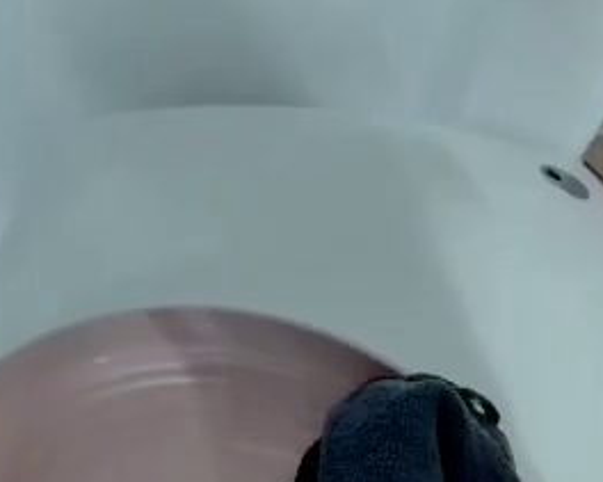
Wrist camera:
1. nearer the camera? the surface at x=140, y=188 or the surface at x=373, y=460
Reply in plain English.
Depth-wise, of the surface at x=140, y=188 and the surface at x=373, y=460, the nearer is the surface at x=373, y=460.
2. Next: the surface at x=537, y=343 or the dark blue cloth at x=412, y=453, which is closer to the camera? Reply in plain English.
Comparing the surface at x=537, y=343 and the dark blue cloth at x=412, y=453, the smaller distance from the camera belongs to the dark blue cloth at x=412, y=453.
